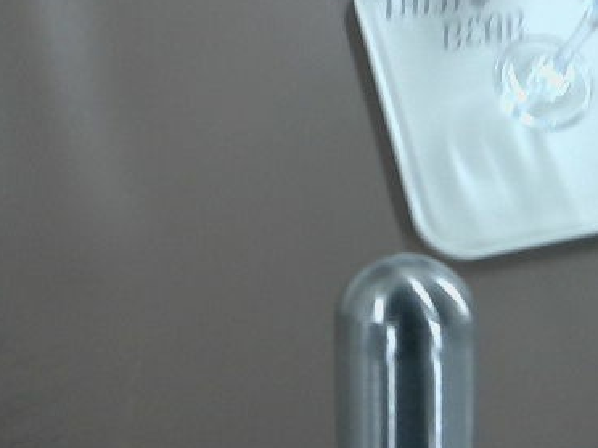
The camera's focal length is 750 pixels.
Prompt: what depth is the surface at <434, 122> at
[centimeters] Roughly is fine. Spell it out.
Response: forty-nine centimetres

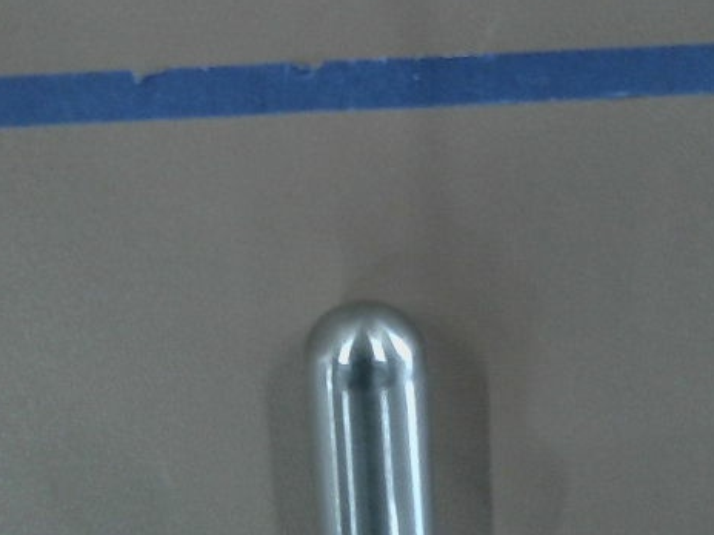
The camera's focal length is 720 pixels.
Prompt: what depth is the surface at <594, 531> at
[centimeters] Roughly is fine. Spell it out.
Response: seventeen centimetres

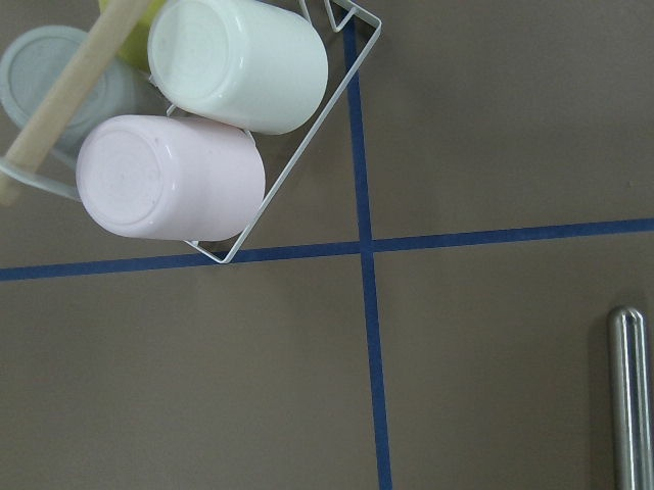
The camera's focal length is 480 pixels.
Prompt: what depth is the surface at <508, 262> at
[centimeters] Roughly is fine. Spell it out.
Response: thirty-seven centimetres

